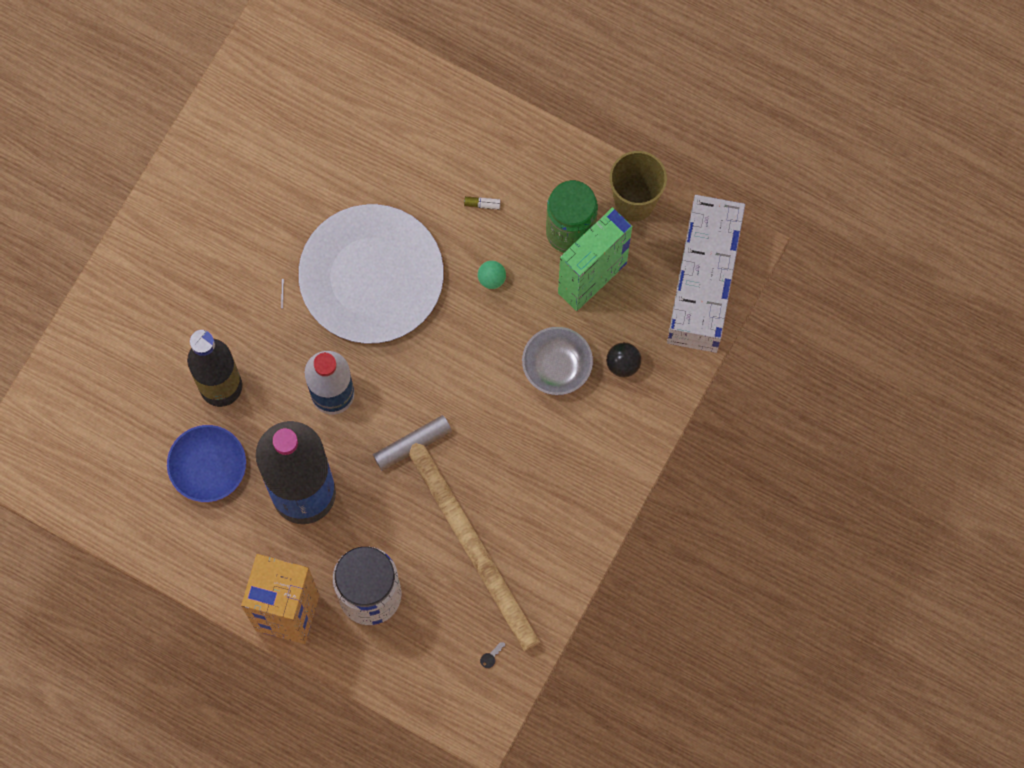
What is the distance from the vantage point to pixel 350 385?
3.54 metres

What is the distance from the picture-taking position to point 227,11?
4.48 m

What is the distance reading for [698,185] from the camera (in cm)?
440.4

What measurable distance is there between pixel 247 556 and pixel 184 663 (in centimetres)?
70.0

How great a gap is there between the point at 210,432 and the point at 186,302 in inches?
7.65

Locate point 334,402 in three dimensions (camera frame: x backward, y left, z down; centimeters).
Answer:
(-354.3, 24.0, 2.5)

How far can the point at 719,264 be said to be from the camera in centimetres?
358.1

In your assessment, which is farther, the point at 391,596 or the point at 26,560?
the point at 26,560

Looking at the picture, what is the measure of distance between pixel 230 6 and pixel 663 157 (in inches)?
30.92

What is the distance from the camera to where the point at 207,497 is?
11.678ft

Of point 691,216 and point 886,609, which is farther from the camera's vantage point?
point 886,609

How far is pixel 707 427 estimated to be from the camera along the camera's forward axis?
14.104 feet

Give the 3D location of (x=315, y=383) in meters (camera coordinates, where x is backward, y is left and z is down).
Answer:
(-3.487, 0.261, -0.001)

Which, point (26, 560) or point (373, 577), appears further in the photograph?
point (26, 560)

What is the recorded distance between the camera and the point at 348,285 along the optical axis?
3.65 m

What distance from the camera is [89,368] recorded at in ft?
11.88

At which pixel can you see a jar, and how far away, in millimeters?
(367, 585), 3400 millimeters

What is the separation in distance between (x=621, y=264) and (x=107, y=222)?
3.688 ft
